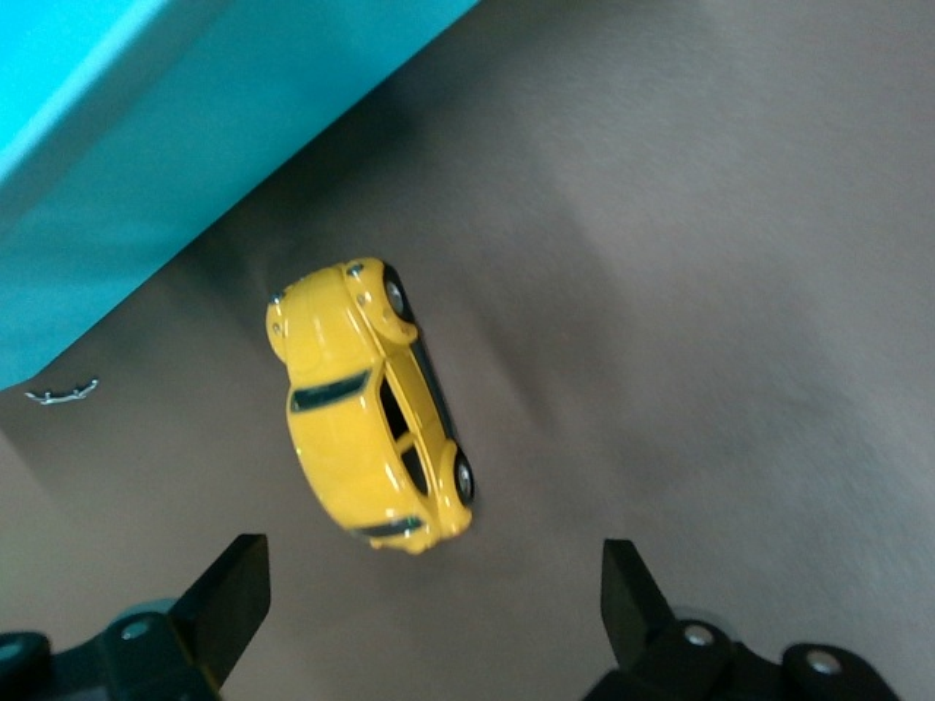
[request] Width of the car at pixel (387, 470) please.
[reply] Something like 5.3 centimeters.
